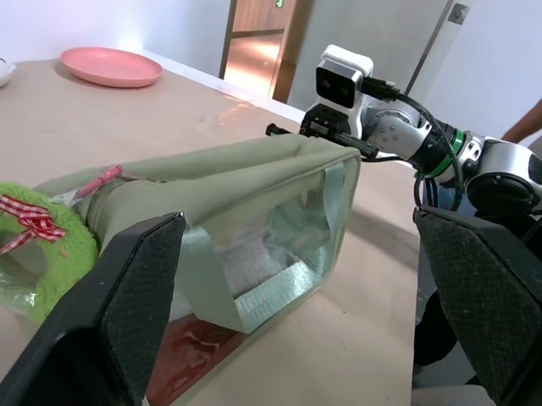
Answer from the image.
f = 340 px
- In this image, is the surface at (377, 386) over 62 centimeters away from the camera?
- No.
